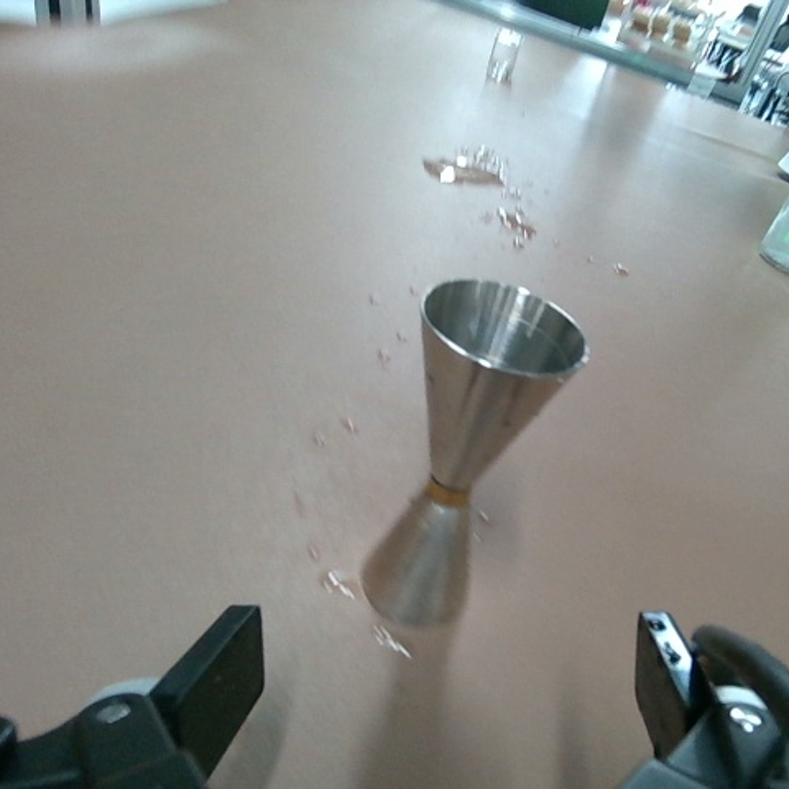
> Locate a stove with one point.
Not in the image
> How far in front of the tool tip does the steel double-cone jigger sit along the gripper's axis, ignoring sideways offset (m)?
0.014 meters
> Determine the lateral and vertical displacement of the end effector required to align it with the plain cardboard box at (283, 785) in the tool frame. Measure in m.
Not in this picture
